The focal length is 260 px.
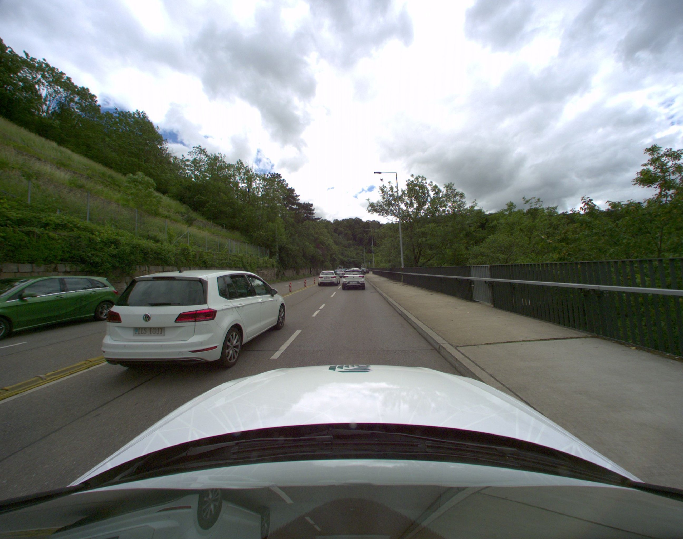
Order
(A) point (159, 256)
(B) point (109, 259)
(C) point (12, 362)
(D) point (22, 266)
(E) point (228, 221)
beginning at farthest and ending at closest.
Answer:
1. (E) point (228, 221)
2. (A) point (159, 256)
3. (B) point (109, 259)
4. (D) point (22, 266)
5. (C) point (12, 362)

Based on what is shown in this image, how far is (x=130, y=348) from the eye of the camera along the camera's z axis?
2.85m

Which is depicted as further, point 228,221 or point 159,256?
point 228,221

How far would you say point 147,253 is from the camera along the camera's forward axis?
14.2 meters

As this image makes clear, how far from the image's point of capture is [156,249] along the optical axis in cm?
1484

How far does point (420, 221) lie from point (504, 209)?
8.76 m

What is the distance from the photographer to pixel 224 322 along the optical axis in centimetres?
392

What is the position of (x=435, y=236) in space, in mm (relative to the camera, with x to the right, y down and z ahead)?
(8417, -2925, 24200)

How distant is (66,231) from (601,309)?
18007 mm

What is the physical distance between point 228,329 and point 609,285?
6.29 m

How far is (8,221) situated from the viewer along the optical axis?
9087 millimetres

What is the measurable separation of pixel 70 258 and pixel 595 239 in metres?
19.3

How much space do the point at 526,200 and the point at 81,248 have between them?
88.9 feet

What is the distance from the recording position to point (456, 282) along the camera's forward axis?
34.6ft

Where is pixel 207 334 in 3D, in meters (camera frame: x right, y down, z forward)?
(-1.86, 0.88, 3.43)

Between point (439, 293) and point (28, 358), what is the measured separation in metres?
12.9

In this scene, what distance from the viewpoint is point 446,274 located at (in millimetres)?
11735

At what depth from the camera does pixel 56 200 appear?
1184 centimetres

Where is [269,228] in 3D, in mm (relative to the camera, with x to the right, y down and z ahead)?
(-12457, -6340, 41637)

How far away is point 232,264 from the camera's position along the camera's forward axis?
24.1m

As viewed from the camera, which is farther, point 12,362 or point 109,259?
point 109,259

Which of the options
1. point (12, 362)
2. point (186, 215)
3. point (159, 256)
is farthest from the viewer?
point (186, 215)
